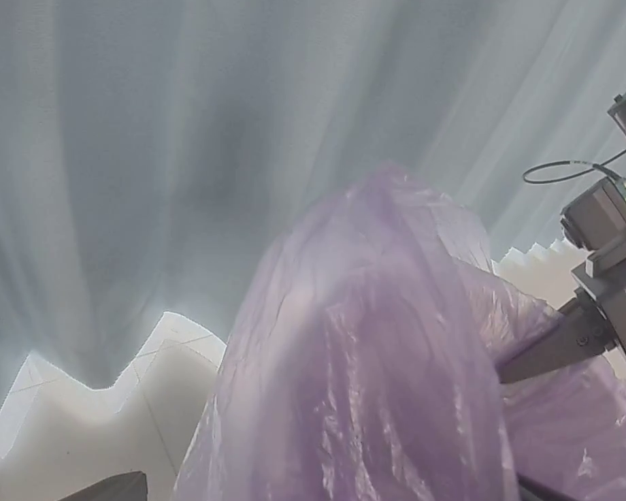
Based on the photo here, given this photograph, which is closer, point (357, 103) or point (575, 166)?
point (357, 103)

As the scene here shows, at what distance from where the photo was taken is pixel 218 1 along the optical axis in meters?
0.251

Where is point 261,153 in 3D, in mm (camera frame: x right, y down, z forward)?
(-46, -88, 315)

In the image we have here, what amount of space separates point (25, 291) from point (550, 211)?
1.168m

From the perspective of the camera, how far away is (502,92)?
0.482 metres

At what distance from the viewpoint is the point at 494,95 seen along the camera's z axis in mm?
482

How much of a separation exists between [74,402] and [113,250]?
25.2 centimetres

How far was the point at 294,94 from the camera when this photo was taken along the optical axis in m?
0.277

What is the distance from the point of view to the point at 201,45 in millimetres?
271

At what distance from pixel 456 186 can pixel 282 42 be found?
0.444 metres

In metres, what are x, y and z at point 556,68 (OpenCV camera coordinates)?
(0.404, -0.318, 0.499)

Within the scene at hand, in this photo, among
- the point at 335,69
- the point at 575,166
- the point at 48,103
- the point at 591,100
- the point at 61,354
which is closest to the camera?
the point at 48,103

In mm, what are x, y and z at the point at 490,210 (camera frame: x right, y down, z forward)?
(378, -92, 717)

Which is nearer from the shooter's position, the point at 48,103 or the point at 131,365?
the point at 48,103

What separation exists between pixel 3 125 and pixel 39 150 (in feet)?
0.096

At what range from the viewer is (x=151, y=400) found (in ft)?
1.393

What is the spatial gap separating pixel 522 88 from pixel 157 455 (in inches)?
29.25

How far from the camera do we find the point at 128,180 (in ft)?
0.958

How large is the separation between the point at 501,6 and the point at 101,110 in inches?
16.06

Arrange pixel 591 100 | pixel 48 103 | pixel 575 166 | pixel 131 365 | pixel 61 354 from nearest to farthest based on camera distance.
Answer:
pixel 48 103, pixel 61 354, pixel 131 365, pixel 591 100, pixel 575 166

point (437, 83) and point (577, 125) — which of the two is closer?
point (437, 83)

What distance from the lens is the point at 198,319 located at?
1.594ft

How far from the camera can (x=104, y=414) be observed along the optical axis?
0.389 meters
